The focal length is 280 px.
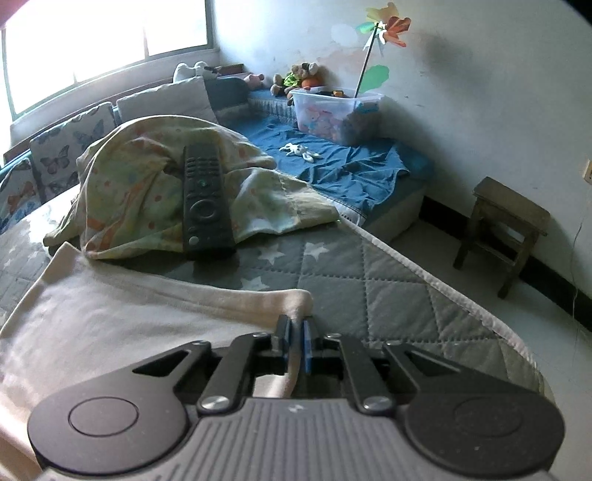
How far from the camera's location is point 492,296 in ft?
3.24

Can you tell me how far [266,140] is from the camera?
53.91 inches

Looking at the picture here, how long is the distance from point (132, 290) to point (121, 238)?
2.57 inches

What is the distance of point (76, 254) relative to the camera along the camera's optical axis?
0.23m

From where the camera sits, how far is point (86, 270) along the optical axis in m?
0.21

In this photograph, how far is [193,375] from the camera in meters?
0.07

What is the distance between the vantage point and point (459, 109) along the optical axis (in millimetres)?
947

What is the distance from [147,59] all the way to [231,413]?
9.597 ft

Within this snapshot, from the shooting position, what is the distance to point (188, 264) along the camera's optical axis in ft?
0.75

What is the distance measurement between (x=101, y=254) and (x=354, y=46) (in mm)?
1589

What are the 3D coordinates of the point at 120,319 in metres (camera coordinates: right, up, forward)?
(-0.134, -0.049, 0.175)

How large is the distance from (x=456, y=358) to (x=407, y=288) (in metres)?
0.07

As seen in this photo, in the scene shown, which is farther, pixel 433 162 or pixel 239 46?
pixel 239 46

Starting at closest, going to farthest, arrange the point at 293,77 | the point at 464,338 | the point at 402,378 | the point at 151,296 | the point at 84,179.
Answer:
the point at 402,378, the point at 464,338, the point at 151,296, the point at 84,179, the point at 293,77

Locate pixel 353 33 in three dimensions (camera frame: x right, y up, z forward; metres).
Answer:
(0.320, 1.224, 1.120)

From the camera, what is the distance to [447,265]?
114.9 cm

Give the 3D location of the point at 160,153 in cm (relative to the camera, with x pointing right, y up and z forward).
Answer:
(-15.5, 11.7, 27.2)

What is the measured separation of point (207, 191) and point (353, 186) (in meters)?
0.79

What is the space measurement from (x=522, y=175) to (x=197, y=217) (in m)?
1.27

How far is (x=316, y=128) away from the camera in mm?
1340

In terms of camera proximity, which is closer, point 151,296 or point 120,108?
point 151,296

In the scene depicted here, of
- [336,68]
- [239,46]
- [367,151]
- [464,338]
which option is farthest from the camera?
[239,46]

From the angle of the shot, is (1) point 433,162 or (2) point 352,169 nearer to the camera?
(2) point 352,169
